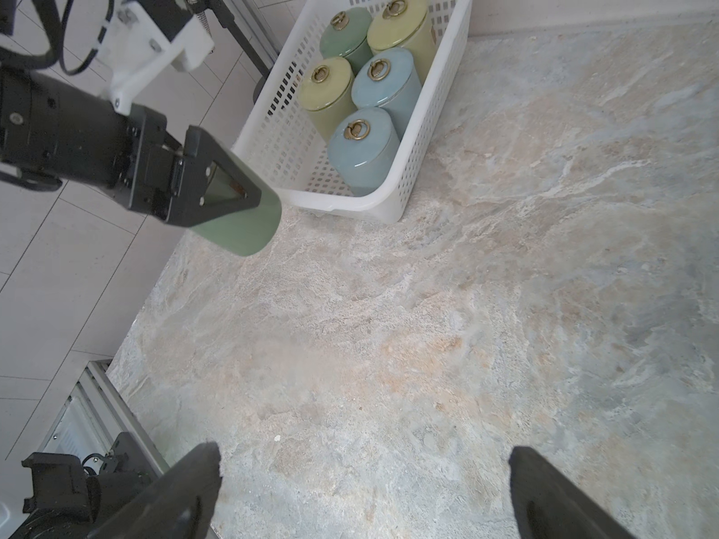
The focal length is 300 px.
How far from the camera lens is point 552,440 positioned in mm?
252

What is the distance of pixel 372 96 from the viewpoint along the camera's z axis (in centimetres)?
36.5

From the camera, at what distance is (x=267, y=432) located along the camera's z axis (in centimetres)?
38.2

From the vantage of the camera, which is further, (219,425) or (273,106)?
(273,106)

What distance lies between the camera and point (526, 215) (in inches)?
12.97

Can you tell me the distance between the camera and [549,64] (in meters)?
0.384

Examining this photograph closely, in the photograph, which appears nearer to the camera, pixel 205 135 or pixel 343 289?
pixel 205 135

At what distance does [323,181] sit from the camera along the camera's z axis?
1.627 feet

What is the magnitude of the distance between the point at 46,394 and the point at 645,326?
934 mm

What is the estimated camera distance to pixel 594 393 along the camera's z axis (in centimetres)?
25.1

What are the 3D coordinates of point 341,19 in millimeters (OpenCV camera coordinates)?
(-25, -319, 429)

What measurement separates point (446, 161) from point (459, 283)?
16.1cm

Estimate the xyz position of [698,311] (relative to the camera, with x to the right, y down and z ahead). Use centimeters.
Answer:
(27.5, 3.2, 24.0)

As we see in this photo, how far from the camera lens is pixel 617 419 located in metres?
0.238

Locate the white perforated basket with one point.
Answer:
[436, 107]

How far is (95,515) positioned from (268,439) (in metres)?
0.220

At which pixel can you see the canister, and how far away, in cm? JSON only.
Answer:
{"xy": [243, 224], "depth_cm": 30.3}

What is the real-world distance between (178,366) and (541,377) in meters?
0.525

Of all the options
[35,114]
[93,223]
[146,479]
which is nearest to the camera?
[35,114]
